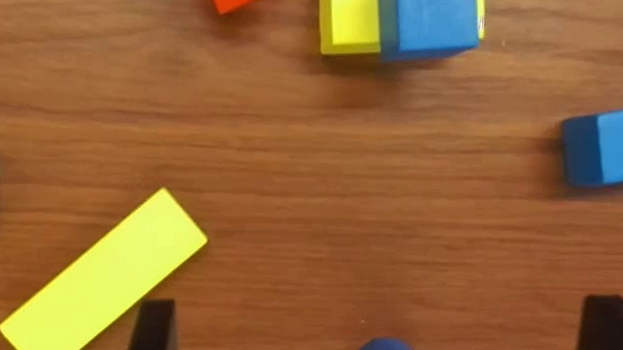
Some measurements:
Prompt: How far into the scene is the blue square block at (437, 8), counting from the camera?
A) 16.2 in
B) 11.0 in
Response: B

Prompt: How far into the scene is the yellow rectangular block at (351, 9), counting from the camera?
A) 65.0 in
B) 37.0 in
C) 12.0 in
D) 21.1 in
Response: C

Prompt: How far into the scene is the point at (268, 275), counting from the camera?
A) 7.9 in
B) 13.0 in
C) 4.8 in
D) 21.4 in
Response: B

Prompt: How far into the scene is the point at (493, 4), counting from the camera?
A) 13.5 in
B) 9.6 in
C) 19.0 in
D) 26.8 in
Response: A

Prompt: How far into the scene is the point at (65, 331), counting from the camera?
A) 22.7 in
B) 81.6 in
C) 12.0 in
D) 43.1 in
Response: C

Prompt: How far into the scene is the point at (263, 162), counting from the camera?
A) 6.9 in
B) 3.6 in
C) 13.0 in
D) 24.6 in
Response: C

